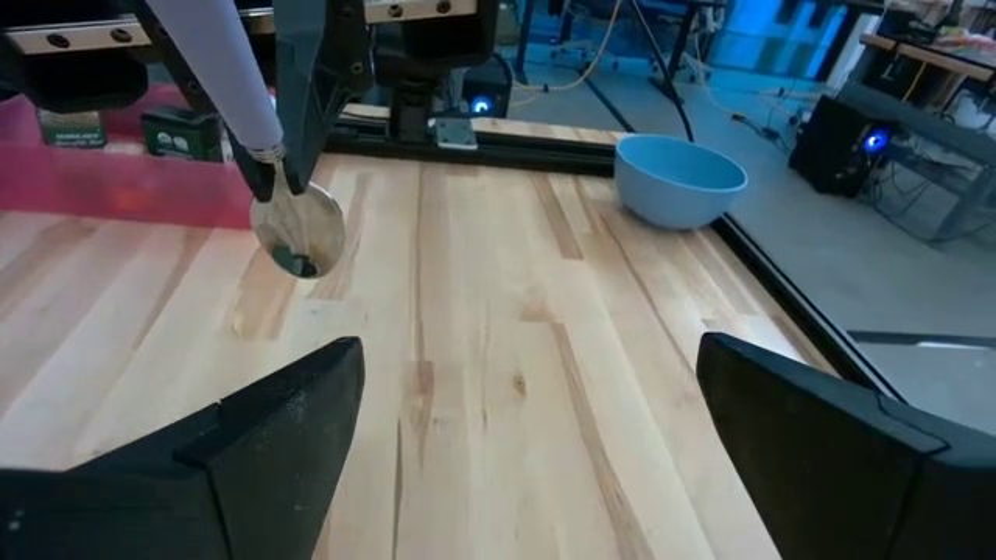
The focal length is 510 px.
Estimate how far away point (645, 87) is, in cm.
437.7
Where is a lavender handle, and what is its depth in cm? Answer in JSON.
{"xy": [246, 108], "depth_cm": 13.5}
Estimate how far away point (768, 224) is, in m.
2.646
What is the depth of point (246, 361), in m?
0.342
